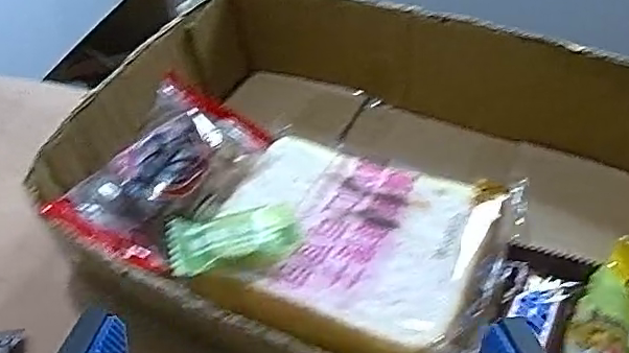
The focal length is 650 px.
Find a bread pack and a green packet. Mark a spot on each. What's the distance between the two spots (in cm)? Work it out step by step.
Bread pack: at (355, 246), depth ≈ 23.2 cm
Green packet: at (236, 235), depth ≈ 23.5 cm
Offset in the image plane ≈ 4.4 cm
Depth offset = 23.5 - 23.2 = 0.3 cm
Total distance = √(offset in the image plane² + depth offset²) = √(4.4² + 0.3²) = 4.4 cm
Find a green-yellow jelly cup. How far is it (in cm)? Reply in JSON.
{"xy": [607, 323], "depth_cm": 20.5}
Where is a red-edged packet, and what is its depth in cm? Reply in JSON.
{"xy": [158, 167], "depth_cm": 24.4}
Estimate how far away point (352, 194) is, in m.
0.252
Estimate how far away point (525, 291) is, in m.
0.230
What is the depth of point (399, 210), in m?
0.242
